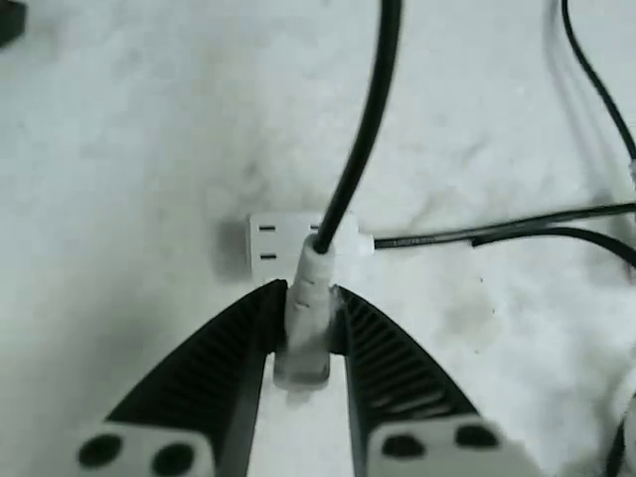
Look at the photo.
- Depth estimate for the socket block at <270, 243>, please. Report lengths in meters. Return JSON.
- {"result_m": 0.204}
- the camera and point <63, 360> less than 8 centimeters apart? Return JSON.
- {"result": false}
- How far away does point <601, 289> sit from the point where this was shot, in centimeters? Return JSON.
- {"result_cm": 22.1}
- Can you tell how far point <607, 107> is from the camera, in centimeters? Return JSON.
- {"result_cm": 24.0}
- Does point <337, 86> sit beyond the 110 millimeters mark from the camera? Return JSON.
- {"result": true}
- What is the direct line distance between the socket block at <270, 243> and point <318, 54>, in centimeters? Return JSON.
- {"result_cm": 11.5}
